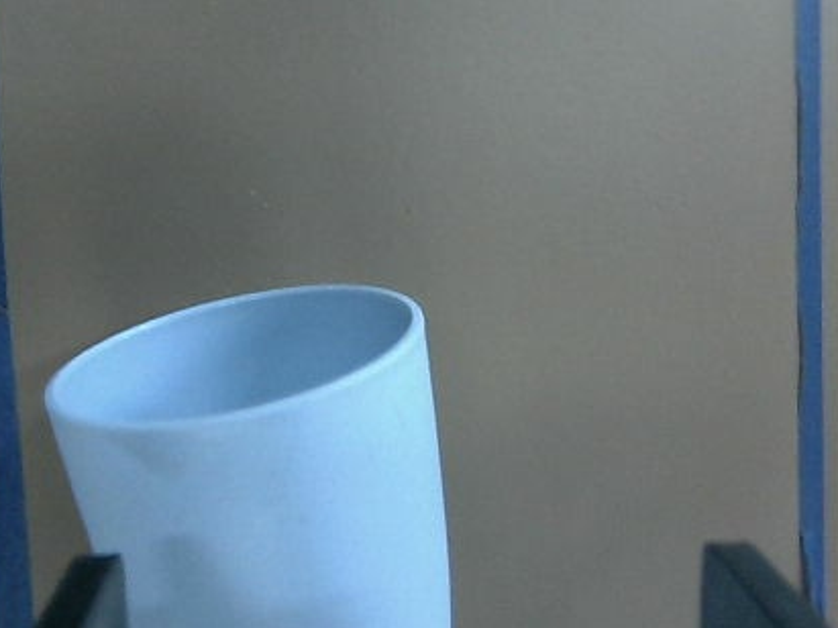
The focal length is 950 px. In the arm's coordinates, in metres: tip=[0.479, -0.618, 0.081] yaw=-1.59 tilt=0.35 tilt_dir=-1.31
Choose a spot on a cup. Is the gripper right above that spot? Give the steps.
Cup: at (247, 439)
Spot straight below the gripper: (385, 551)
Offset right in the image: about -0.025 m
Offset up in the image: about 0.024 m
Image right, in the arm's axes = (cos(yaw), sin(yaw)) = (cos(-1.59), sin(-1.59)) = (-0.019, -1.000)
Image up, in the arm's axes = (-sin(yaw), cos(yaw)) = (1.000, -0.019)
Move = offset right * image right + offset up * image up = -0.025 * (-0.019, -1.000) + 0.024 * (1.000, -0.019) = (0.024, 0.025) m
Goal = tip + move = (0.479, -0.618) + (0.024, 0.025) = (0.503, -0.593) m
Distance to move = sqrt(0.024^2 + 0.025^2) = 0.035 m
Lined up (within 0.02 m)? 0.035 >= 0.02, so no
